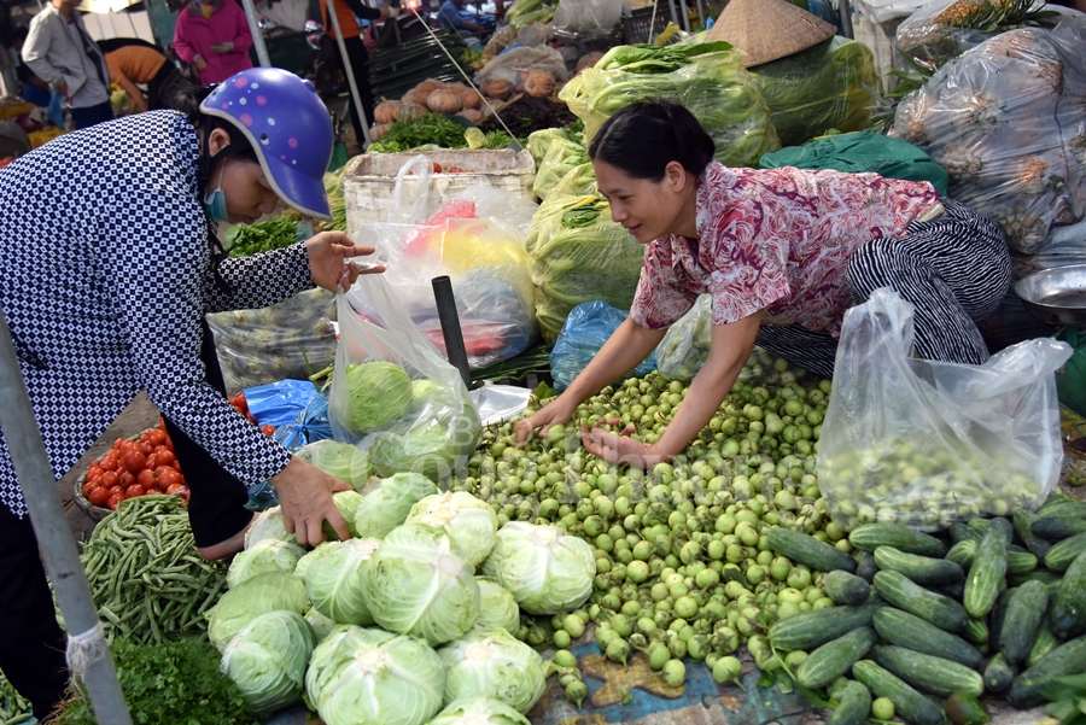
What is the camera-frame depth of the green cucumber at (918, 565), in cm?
195.6
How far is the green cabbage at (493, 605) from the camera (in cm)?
207.8
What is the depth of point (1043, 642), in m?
1.786
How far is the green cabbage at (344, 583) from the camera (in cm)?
203.1
